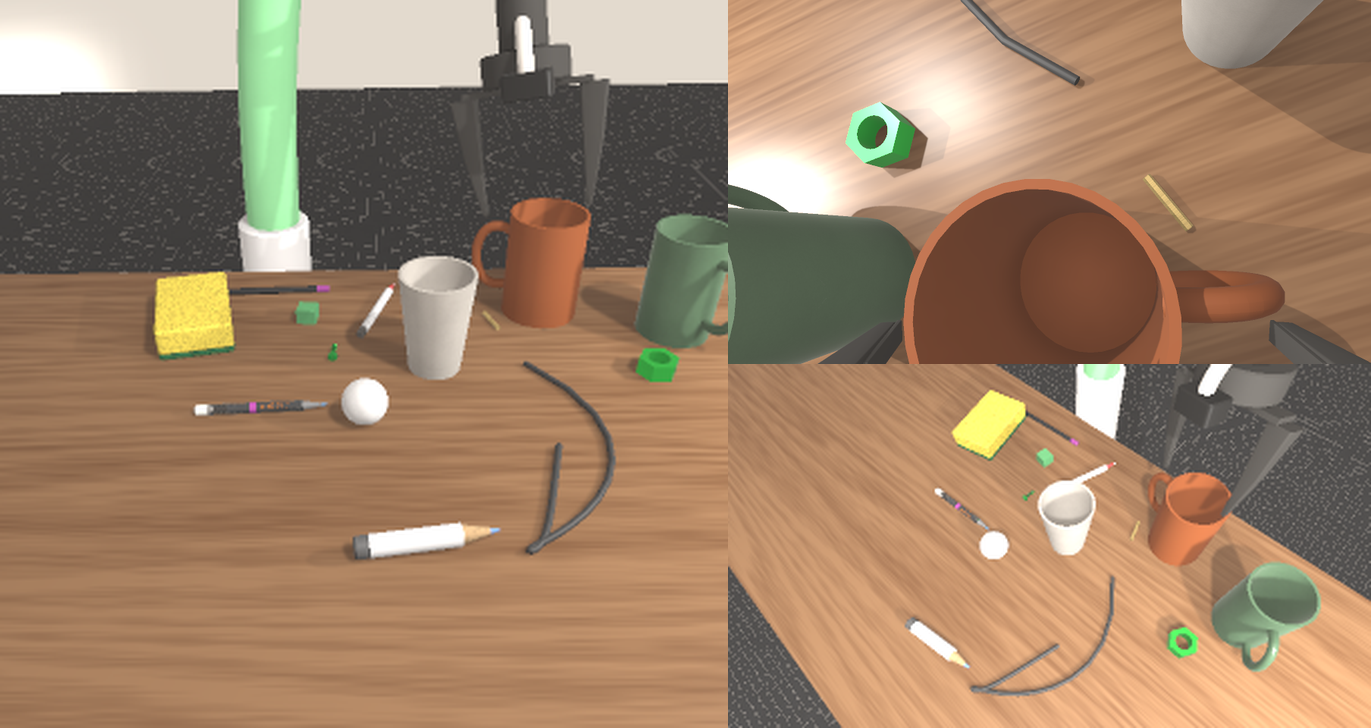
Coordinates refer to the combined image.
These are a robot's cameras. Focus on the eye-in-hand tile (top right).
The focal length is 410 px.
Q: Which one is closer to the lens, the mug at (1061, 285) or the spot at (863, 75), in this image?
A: mug at (1061, 285)
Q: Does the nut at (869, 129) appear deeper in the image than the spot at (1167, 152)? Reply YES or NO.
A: YES.
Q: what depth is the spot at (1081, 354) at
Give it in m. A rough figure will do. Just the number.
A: 0.20
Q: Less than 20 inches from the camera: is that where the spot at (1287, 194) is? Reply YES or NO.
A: YES.
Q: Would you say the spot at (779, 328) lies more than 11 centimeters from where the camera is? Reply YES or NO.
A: YES.
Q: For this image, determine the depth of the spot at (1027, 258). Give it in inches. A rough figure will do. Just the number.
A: 9
